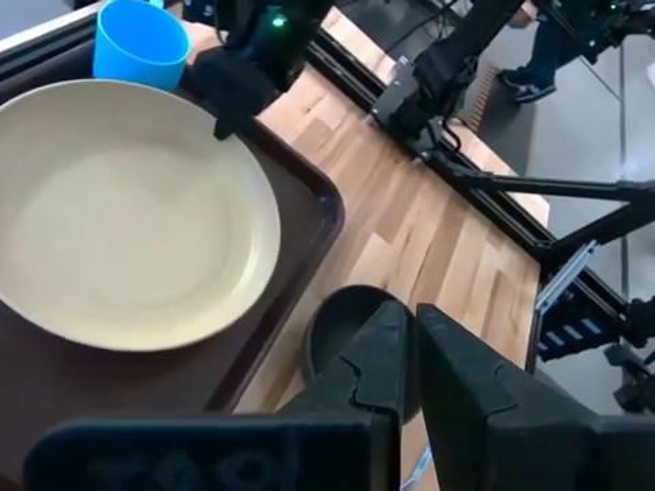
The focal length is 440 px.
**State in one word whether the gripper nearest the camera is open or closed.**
closed

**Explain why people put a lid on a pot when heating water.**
A lid traps heat so the water boils faster.

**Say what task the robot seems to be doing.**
arranging or clearing dishes

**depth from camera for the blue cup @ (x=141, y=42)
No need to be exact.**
520 millimetres

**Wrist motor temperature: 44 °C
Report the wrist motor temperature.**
44 °C

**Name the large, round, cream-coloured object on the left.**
a plate

